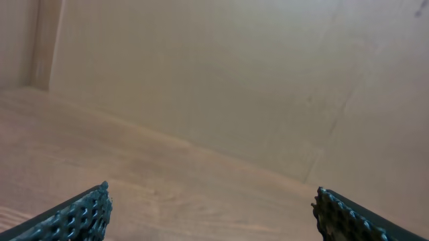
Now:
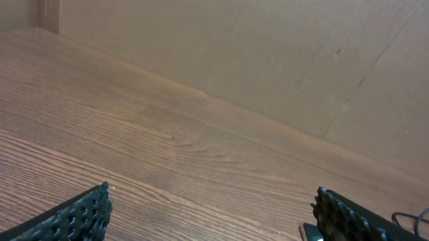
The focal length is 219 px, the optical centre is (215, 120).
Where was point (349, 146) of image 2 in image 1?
[331, 187]
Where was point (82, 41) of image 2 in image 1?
[70, 98]
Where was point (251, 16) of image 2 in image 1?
[228, 73]
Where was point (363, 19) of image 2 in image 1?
[325, 73]
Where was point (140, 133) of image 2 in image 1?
[124, 190]
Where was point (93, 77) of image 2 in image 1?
[79, 134]
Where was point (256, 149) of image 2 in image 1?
[239, 198]
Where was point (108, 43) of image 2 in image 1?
[96, 99]
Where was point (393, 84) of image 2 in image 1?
[360, 127]
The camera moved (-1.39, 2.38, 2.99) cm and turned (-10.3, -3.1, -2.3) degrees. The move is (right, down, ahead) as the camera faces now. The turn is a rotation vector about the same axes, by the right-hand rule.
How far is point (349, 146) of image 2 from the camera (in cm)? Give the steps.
In image 1: (331, 187)
Lens distortion: small
Without the rotation = (331, 187) rotated by (10.3, 3.1, 2.3) degrees = (340, 152)
Parallax in x = 340 − 349 = -9 px, too small to triangulate
Depth ≈ 65.1 cm
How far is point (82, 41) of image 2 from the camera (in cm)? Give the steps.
In image 1: (70, 98)
Lens distortion: small
Without the rotation = (70, 98) rotated by (10.3, 3.1, 2.3) degrees = (83, 53)
Parallax in y = 53 − 41 = 12 px
Pixels from centre = 53 − 120 = -67 px
Depth = (focal length × move down − pixels from centre × move ahead) / parallax = (219 × 2.38 − (-67) × 2.99) / 12 = (521.22 − (-200.33)) / 12 = 721.55 / 12 = 60.1 cm
